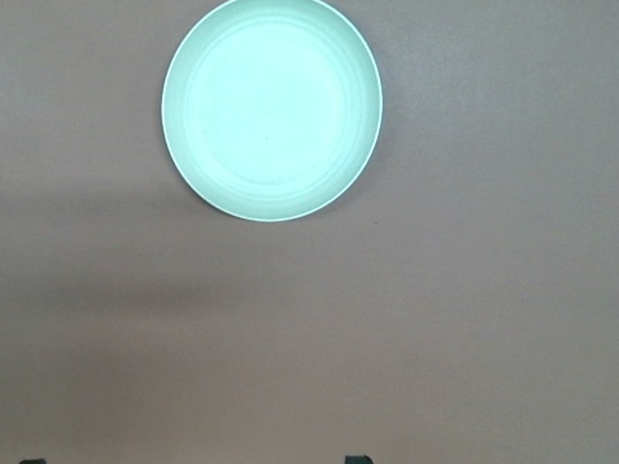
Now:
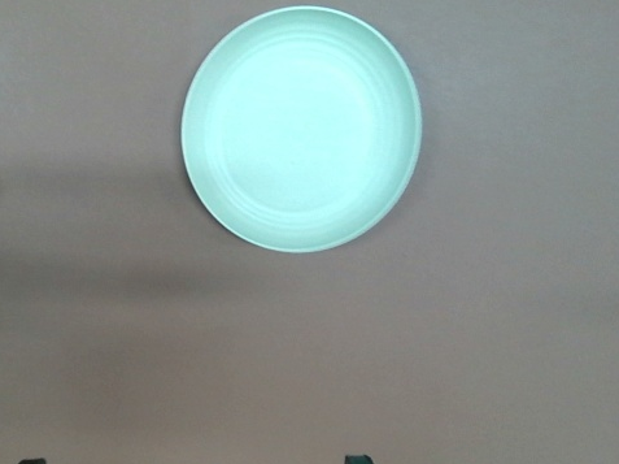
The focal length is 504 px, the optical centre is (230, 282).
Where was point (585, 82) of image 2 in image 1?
[535, 52]
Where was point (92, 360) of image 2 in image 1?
[87, 335]
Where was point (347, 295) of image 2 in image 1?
[323, 263]
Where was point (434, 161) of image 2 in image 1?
[398, 132]
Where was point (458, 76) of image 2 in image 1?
[416, 50]
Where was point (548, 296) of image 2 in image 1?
[513, 257]
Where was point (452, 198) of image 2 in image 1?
[417, 166]
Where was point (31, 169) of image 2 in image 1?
[23, 154]
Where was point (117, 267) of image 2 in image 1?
[107, 244]
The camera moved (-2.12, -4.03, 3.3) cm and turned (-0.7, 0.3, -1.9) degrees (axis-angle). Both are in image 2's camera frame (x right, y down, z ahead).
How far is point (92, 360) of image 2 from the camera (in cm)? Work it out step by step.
Same point in image 1: (87, 335)
Lens distortion: small
Without the rotation = (87, 335) rotated by (0.7, -0.3, 1.9) degrees = (83, 324)
Disparity in y = 324 - 360 = -36 px
Pixels from centre = 324 - 282 = 42 px
Depth = (focal length * move down - pixels from centre * move ahead) / disparity = (504 * (-4.03) - 42 * 3.3) / (-36) = (-2031.12 - 138.6) / (-36) = -2169.72 / (-36) = 60.3 cm
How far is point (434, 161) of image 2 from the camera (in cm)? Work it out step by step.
Same point in image 1: (398, 132)
Lens distortion: small
Without the rotation = (398, 132) rotated by (0.7, -0.3, 1.9) degrees = (401, 131)
Disparity in x = 401 - 434 = -33 px
Pixels from centre = 401 - 230 = 171 px
Depth = (focal length * move right - pixels from centre * move ahead) / disparity = (504 * (-2.12) - 171 * 3.3) / (-33) = (-1068.48 - 564.3) / (-33) = -1632.78 / (-33) = 49.5 cm
